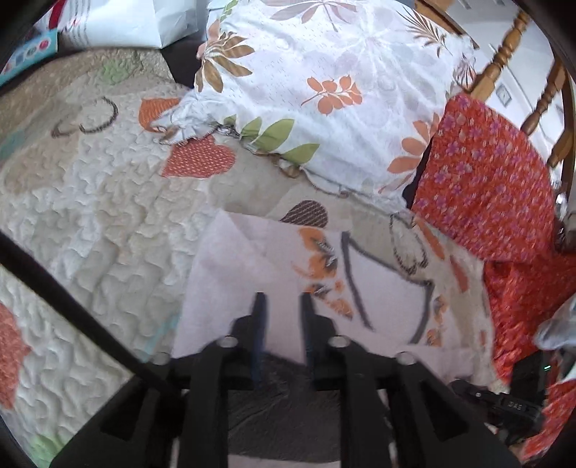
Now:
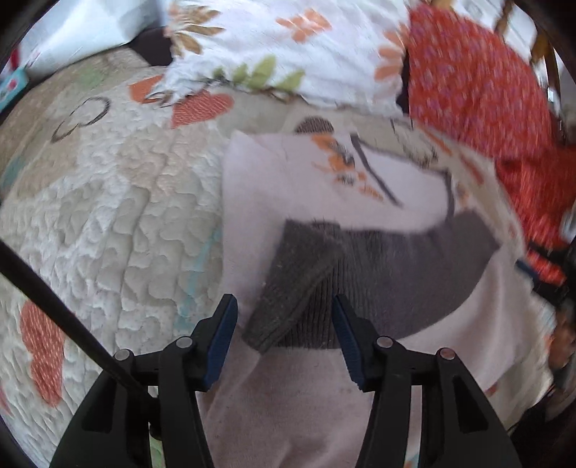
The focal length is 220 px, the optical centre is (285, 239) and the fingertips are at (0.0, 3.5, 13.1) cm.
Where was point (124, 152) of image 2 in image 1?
[108, 187]
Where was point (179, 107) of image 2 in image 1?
[178, 149]
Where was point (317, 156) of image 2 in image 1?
[298, 255]
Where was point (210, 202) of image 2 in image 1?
[174, 282]
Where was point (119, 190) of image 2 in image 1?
[90, 238]
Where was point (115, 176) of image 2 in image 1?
[91, 217]
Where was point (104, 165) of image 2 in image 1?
[86, 194]
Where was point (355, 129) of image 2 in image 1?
[350, 224]
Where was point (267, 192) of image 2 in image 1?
[232, 288]
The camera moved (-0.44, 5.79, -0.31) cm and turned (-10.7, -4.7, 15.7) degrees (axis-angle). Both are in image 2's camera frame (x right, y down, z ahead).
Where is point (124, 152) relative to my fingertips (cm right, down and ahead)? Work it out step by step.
In image 1: (108, 187)
Lens distortion: too large to triangulate
Estimated depth ≈ 17.3 cm
Right of the camera ≈ -16.9 cm
Down from the camera ≈ -9.1 cm
From the fingertips = (right, down, depth) − fingertips = (-16.9, -9.1, 17.3) − (0.0, 3.5, 13.1) = (-16.9, -12.6, 4.2) cm
Would closing now pinch that exact spot? no
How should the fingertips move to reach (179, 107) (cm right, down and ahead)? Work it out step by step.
In image 1: (178, 149)
Lens distortion: too large to triangulate
Estimated depth ≈ 22.6 cm
Right of the camera ≈ -13.9 cm
Down from the camera ≈ -17.4 cm
From the fingertips = (right, down, depth) − fingertips = (-13.9, -17.4, 22.6) − (0.0, 3.5, 13.1) = (-13.9, -20.9, 9.5) cm
Would closing now pinch that exact spot? no
